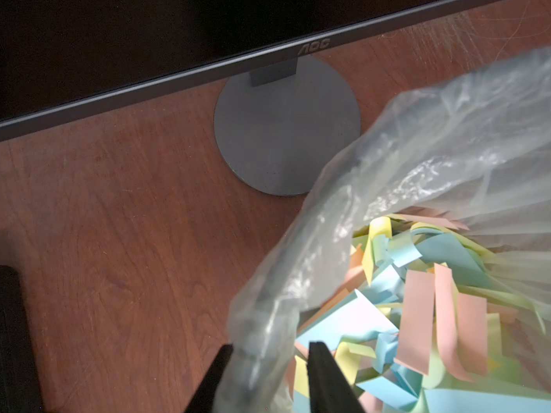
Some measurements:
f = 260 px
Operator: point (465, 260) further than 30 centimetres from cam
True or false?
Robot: False.
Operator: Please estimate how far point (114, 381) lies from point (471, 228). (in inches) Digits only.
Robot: 14.9
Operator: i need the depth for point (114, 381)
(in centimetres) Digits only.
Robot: 30.1
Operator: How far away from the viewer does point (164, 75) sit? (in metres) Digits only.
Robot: 0.161
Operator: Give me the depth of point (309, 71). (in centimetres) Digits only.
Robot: 35.0
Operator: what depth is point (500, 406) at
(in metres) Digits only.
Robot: 0.154
